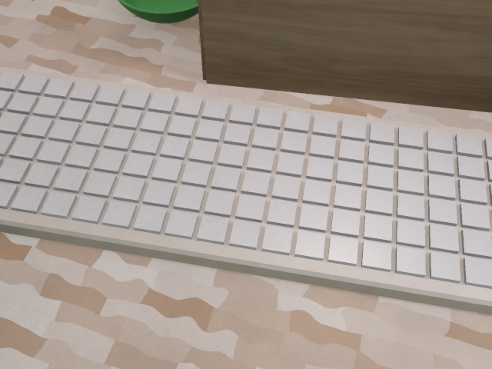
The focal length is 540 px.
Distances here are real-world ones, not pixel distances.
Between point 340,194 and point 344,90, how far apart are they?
103 mm

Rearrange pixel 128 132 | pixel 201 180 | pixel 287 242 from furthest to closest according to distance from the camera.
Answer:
pixel 128 132, pixel 201 180, pixel 287 242

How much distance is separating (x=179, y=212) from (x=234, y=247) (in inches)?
1.56

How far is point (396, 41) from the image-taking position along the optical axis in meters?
0.36

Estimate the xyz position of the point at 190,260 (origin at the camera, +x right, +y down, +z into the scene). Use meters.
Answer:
(-0.032, 0.044, 0.317)

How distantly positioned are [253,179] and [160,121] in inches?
3.11

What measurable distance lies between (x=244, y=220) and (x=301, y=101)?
4.83 inches

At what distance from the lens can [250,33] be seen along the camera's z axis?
37.2 centimetres

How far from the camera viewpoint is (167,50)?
43.8 cm

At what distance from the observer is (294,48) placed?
0.38m

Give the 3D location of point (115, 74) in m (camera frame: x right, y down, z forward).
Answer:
(-0.101, -0.085, 0.421)

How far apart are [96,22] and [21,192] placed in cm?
19.0

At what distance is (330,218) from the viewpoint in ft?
1.07

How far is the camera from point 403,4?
339 mm

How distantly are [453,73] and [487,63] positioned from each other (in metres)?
0.02

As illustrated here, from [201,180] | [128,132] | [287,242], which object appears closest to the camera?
[287,242]

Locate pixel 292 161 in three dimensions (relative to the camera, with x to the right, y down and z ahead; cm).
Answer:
(3.0, -1.5, 34.9)

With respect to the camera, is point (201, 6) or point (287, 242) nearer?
point (287, 242)

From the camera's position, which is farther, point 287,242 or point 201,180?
point 201,180

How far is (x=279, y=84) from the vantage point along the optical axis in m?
0.41

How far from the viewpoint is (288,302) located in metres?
0.31

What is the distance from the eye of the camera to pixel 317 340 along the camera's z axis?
296mm
